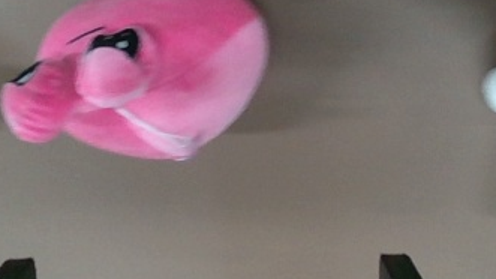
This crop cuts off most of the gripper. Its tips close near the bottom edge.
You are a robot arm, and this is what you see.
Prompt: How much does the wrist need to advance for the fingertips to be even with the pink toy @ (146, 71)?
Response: 20.7cm.

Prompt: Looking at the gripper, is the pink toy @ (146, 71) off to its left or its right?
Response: Left.

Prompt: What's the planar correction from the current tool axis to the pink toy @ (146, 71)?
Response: 5.1cm to the left; 2.6cm up.

